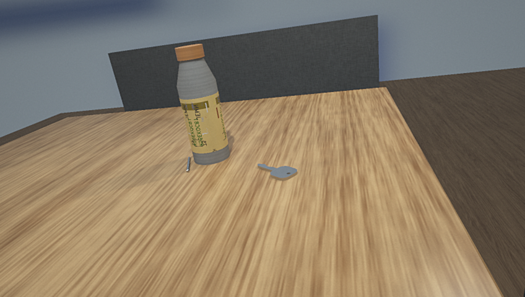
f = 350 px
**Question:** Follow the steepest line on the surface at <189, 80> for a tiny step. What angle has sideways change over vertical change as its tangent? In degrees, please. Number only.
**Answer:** 19

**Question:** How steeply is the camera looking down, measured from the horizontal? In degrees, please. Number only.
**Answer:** 21

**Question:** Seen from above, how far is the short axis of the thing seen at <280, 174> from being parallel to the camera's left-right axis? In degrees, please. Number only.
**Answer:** 39

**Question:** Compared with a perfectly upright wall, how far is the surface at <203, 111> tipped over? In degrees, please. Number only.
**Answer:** 0

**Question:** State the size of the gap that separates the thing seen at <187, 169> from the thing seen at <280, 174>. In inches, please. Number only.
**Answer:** 3

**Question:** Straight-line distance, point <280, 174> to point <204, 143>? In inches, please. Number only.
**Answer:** 4

